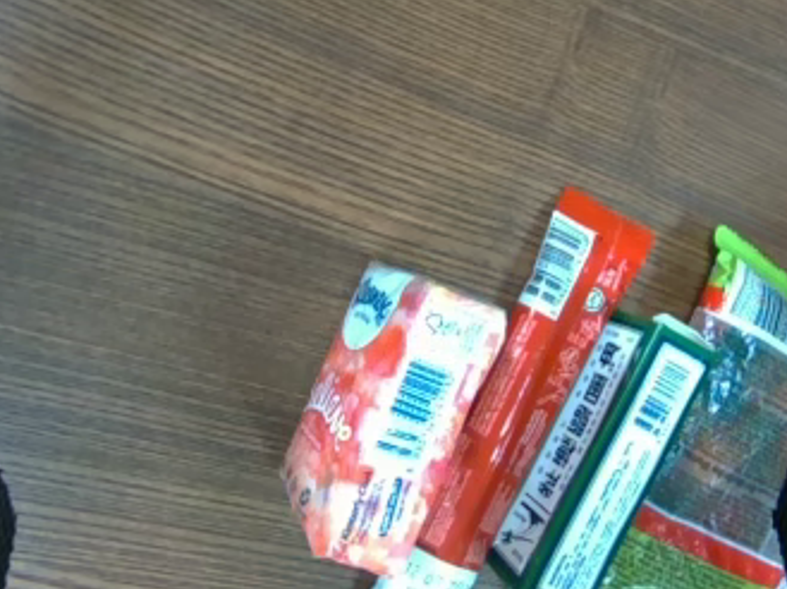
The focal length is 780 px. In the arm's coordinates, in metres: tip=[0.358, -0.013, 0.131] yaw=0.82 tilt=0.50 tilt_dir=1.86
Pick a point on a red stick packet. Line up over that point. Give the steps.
Red stick packet: at (596, 245)
Spot straight below the gripper: (268, 318)
Error right in the image ≈ 0.105 m
Error up in the image ≈ 0.021 m
Image right, in the arm's axes = (cos(yaw), sin(yaw)) = (cos(0.82), sin(0.82)) = (0.682, 0.731)
Image up, in the arm's axes = (-sin(yaw), cos(yaw)) = (-0.731, 0.682)
Move = error right · image right + error up · image up = 0.105 · (0.682, 0.731) + 0.021 · (-0.731, 0.682) = (0.056, 0.091) m
New position = tip + move = (0.358, -0.013) + (0.056, 0.091) = (0.414, 0.078) m
Length of the move = √(0.056² + 0.091²) = 0.107 m
Lined up before the move (within 0.02 m)? 0.107 ≥ 0.02, so no
